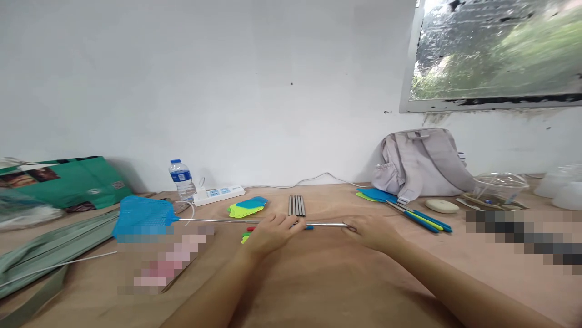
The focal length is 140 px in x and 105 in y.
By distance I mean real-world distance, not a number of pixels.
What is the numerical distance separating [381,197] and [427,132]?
0.42m

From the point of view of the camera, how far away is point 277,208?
1.691ft

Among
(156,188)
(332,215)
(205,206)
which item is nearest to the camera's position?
(332,215)

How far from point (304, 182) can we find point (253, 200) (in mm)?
265

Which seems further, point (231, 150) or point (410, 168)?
point (231, 150)

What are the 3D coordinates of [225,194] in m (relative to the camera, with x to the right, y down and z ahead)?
(-0.303, 0.167, 0.633)

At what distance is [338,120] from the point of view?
2.081ft

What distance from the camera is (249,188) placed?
28.76 inches

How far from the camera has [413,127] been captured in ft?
2.22

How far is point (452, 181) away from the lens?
0.56m

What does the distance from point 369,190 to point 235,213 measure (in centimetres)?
53.5

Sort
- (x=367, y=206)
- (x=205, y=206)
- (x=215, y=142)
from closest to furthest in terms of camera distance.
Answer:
(x=367, y=206), (x=205, y=206), (x=215, y=142)

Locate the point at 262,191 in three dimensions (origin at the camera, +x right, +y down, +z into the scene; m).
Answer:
(-0.158, 0.162, 0.692)

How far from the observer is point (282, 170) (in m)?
0.69

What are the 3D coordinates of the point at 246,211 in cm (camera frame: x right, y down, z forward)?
(-16.8, 20.8, 49.7)

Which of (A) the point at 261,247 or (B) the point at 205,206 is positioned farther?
(B) the point at 205,206

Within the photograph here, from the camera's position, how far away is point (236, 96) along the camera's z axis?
1.944 feet

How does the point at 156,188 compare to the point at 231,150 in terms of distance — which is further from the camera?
the point at 156,188

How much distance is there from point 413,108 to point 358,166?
446 mm

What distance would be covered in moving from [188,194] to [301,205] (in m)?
0.50

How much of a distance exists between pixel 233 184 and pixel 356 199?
0.58 m

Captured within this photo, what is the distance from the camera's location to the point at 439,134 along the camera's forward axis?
1.949 feet

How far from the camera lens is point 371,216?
11.65 inches
